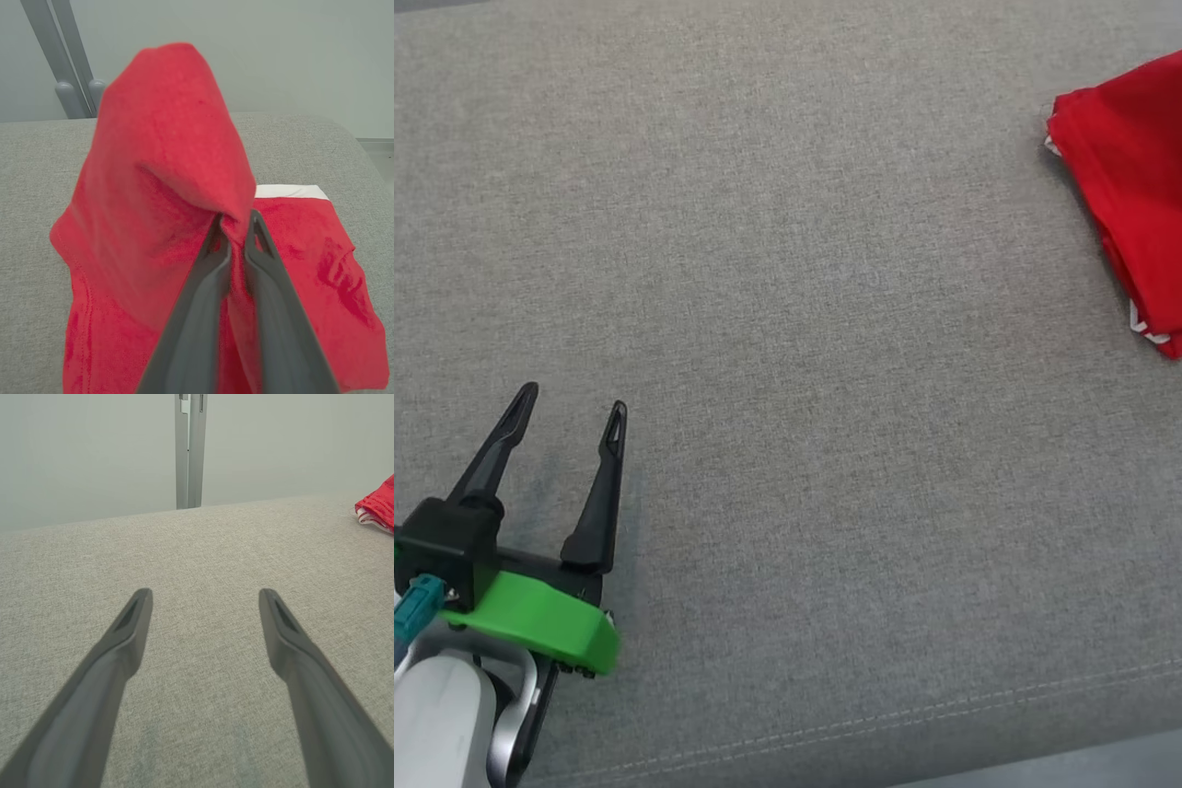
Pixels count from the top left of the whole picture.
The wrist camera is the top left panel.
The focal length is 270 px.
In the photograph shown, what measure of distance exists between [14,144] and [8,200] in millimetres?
89

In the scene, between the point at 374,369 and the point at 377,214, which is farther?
the point at 377,214

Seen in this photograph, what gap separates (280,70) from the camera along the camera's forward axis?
60.8 centimetres

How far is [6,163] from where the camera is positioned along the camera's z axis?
32.2cm

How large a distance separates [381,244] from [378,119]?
2.143 feet

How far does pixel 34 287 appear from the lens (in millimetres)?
244

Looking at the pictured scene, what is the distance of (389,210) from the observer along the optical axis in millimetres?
295

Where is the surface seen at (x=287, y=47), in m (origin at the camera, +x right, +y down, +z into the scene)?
(0.197, -0.323, 0.563)

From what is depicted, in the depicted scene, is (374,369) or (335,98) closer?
(374,369)

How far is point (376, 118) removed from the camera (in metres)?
0.746

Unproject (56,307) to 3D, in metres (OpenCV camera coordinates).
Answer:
(-0.116, 0.092, 0.237)

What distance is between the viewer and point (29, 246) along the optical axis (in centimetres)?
26.4

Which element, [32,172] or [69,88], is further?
[69,88]

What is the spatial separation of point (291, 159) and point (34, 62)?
0.533m

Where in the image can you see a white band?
(290, 191)

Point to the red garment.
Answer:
(162,163)

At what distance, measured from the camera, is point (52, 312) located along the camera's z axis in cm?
23.5

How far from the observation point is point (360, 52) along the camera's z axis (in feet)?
1.868

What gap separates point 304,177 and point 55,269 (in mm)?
279
